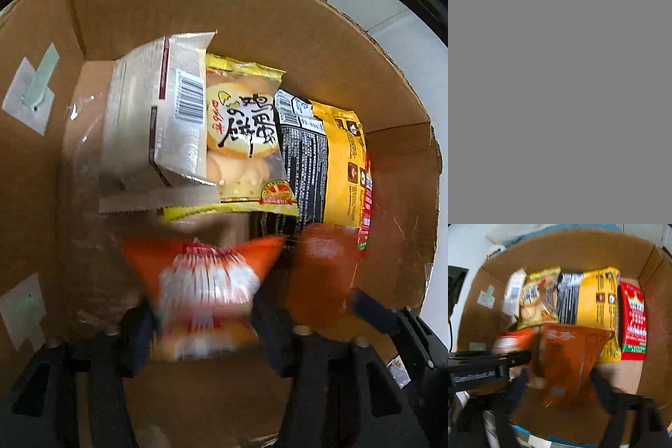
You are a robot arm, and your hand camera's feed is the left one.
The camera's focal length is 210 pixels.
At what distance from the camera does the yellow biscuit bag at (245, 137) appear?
11.0 cm
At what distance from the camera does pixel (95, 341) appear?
6.1 cm
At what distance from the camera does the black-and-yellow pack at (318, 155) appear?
14.3 cm
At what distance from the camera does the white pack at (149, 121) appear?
8.5 cm
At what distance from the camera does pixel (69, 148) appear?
11.0 cm
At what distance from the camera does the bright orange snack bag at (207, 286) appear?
9.4 cm
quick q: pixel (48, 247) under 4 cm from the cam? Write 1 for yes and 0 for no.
0
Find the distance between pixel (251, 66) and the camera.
12.0 cm
